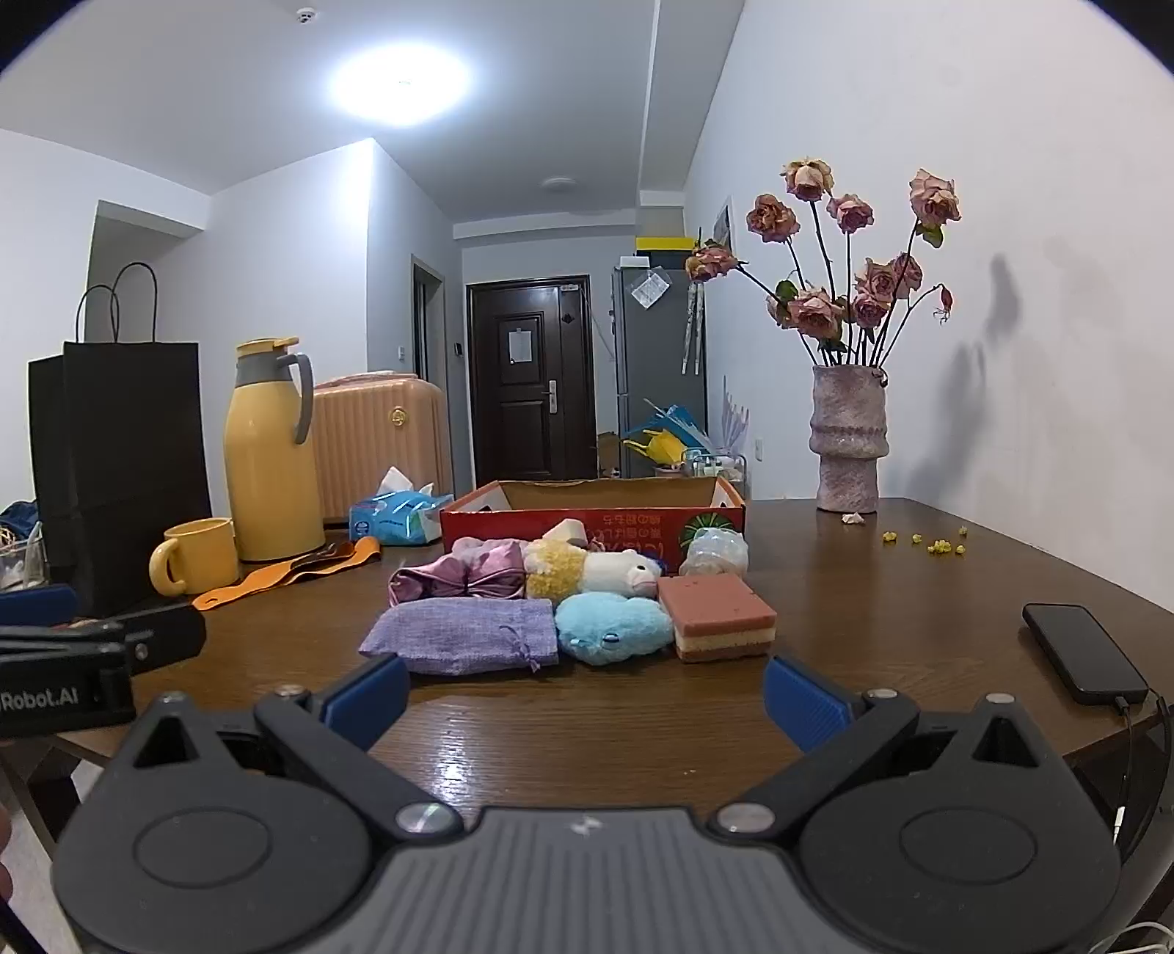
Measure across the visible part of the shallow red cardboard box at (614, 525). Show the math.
Real span: about 32.5 cm
Opposite edges: (442, 528), (744, 523)
Span in pixels = sqrt((744 - 442)^2 + (528 - 523)^2) = 302 px
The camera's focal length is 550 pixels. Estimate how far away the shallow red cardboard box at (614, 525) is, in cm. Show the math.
Distance from the camera = focal length * real span / span in pixels = 550 * 32.5 / 302 = 59.2 cm
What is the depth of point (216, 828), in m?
0.045
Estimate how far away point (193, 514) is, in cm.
62.8
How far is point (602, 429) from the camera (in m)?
5.119
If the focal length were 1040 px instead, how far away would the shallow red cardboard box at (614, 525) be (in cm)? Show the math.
Distance from the camera = focal length * real span / span in pixels = 1040 * 32.5 / 302 = 111.9 cm
